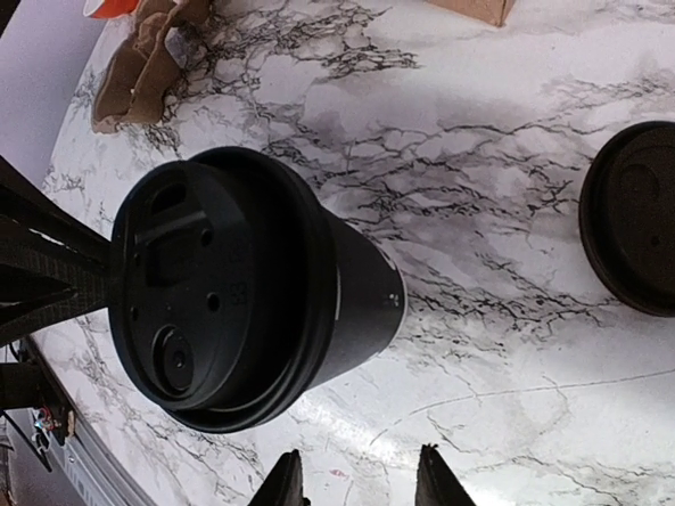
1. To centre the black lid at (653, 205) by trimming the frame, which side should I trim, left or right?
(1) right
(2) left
(2) left
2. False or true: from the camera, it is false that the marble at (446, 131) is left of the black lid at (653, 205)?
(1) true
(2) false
(2) false
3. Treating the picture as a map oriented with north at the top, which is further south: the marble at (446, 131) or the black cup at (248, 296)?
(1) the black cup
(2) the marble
(1) the black cup
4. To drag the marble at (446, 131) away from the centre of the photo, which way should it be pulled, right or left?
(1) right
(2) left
(1) right
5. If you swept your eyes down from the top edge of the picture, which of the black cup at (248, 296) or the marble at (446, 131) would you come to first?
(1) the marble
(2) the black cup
(1) the marble
